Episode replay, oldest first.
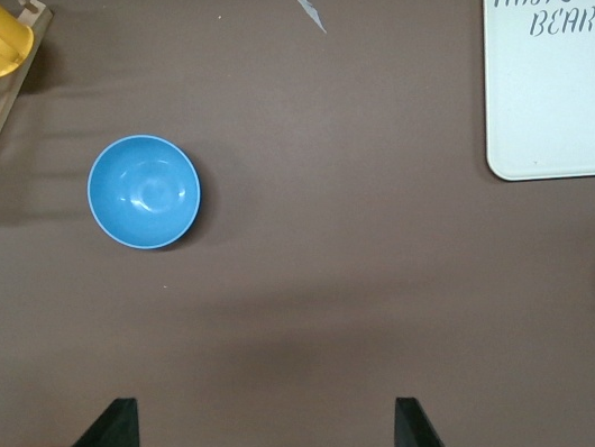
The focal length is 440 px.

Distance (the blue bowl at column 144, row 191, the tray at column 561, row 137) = 53.7 cm
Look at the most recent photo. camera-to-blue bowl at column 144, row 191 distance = 55.1 cm
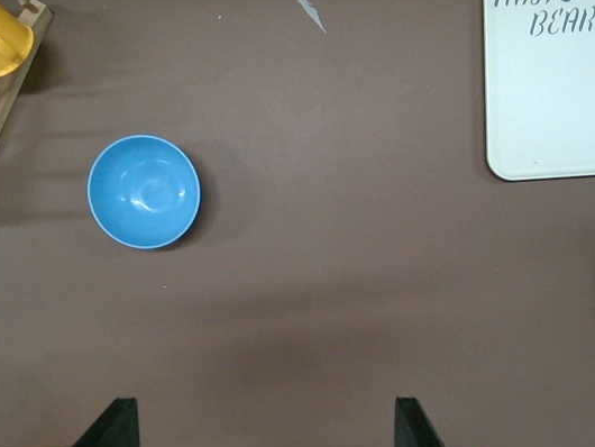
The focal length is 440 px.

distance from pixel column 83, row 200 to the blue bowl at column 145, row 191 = 8.7 cm
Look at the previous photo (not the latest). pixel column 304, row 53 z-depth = 55.4 cm
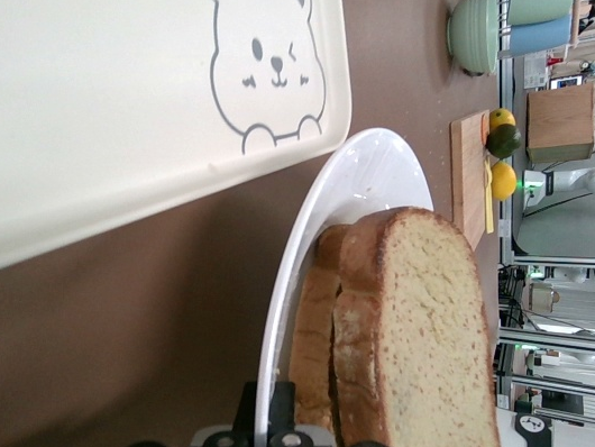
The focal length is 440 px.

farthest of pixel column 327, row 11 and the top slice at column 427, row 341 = Pixel column 327, row 11
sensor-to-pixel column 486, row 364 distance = 22.1 cm
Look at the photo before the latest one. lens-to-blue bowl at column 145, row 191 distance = 55.2 cm
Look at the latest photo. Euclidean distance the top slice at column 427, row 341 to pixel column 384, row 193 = 8.6 cm
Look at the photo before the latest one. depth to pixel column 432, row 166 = 56.1 cm
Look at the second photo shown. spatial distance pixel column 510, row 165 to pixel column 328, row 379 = 36.6 cm
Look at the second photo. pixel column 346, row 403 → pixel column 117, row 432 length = 49.6 cm
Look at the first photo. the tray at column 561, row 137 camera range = 55.9 cm
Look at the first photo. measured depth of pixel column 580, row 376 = 57.5 cm
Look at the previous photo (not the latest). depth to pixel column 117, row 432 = 13.0 cm
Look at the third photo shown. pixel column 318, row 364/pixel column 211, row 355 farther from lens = Pixel column 211, row 355
